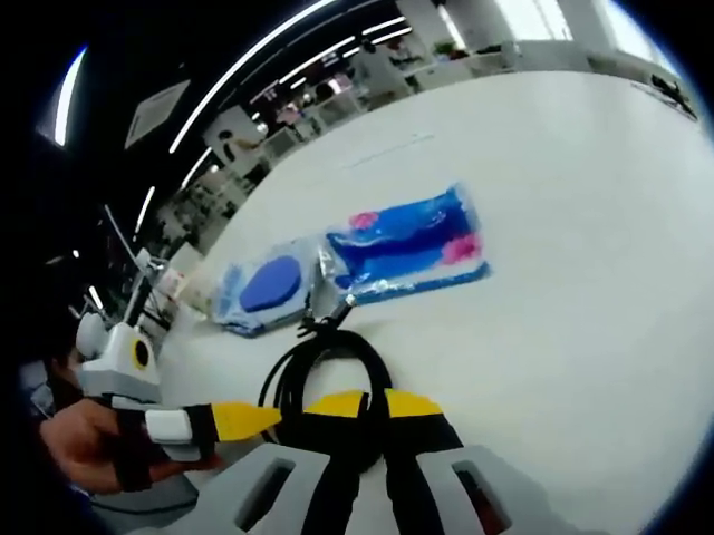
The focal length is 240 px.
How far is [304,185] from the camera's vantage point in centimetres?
50.6

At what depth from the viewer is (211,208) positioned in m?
3.849

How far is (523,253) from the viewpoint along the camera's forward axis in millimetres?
147

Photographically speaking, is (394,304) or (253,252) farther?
(253,252)

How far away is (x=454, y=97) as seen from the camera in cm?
48.0

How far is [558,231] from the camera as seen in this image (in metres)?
0.139

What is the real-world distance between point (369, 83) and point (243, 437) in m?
2.928

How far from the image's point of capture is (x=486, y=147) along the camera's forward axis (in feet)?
0.833

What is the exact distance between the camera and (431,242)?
0.186 meters

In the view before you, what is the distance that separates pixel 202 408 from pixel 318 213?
1.031ft

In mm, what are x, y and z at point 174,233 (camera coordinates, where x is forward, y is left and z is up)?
(3617, 4016, 926)

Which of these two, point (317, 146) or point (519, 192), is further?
point (317, 146)

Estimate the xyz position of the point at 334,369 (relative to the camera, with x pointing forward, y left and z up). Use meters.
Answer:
(0.170, 0.026, -0.070)

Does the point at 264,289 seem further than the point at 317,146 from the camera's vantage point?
No

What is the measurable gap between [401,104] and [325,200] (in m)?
0.607

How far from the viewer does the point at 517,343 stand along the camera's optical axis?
0.381 ft

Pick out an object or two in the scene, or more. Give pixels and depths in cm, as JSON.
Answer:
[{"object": "coil", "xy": [324, 373], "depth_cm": 17.1}]

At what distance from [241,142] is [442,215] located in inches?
132.15
